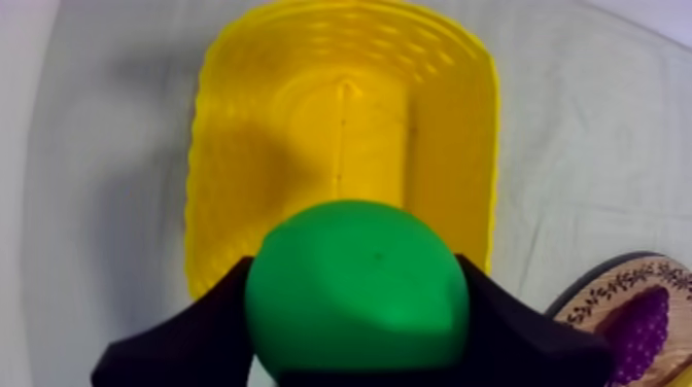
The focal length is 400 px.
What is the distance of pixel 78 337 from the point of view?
33.1 centimetres

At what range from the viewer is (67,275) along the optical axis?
0.330m

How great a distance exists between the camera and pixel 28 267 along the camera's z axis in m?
0.328

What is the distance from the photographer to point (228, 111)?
25.8cm

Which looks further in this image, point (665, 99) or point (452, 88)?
point (665, 99)

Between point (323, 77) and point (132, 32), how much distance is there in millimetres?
202

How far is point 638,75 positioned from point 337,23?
0.366 m

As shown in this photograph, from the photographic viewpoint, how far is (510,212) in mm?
355

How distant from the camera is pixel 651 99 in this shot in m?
0.358

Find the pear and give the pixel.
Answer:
[356,289]

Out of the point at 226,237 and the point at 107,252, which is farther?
the point at 107,252

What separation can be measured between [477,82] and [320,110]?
135mm

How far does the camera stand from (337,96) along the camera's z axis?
1.084 feet

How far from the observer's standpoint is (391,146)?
33.9 cm

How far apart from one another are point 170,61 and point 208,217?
17.9cm

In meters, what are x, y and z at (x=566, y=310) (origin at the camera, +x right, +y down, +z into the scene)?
(0.221, 0.114, 0.342)

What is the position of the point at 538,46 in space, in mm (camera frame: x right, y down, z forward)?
(199, -155, 355)

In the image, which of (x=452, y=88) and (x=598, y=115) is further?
(x=598, y=115)
